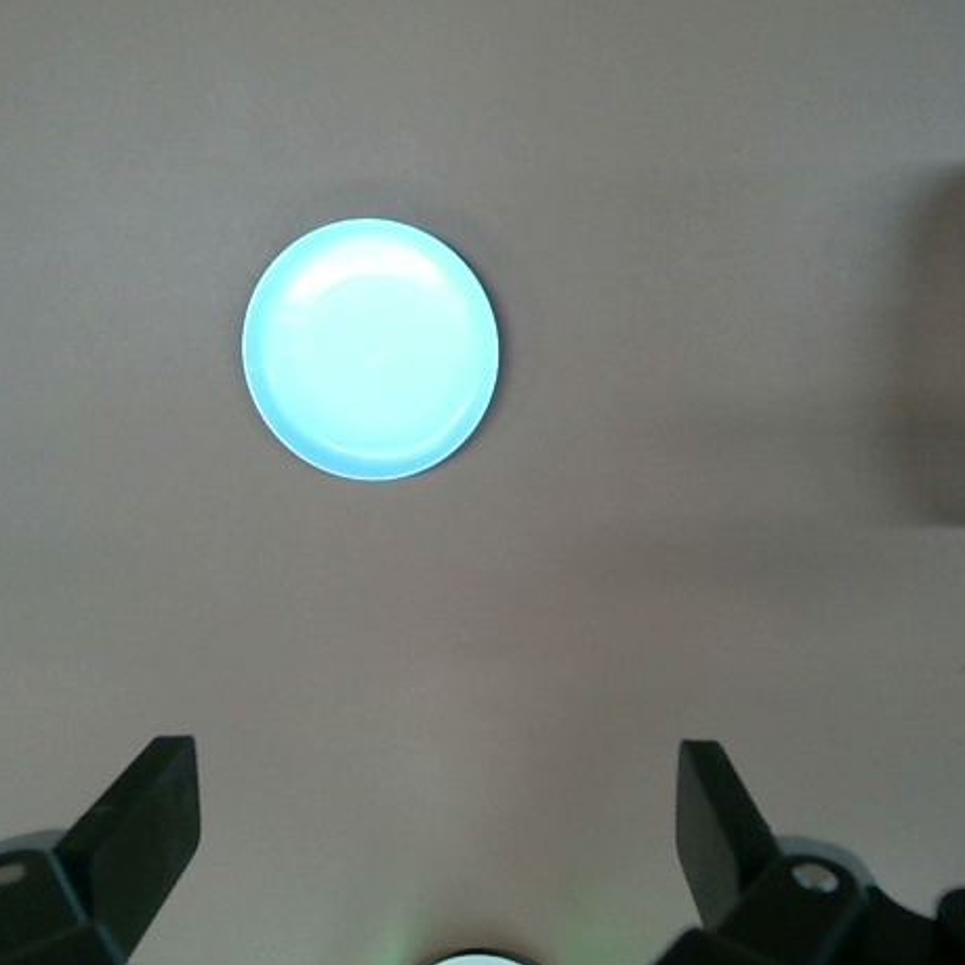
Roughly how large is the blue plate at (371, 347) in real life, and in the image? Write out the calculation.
Actual span ≈ 18.4 cm
Edges: (370, 219), (370, 480)
Span in pixels = 480 − 219 = 261 px
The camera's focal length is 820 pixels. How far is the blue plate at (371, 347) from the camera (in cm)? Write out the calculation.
Depth = focal length × actual span ÷ span in pixels = 820 × 18.4 ÷ 261 = 57.8 cm
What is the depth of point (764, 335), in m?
0.58
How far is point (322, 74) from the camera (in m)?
0.56
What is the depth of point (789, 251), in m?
0.57
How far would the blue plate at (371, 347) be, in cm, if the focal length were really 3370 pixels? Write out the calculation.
Depth = focal length × actual span ÷ span in pixels = 3370 × 18.4 ÷ 261 = 237.6 cm
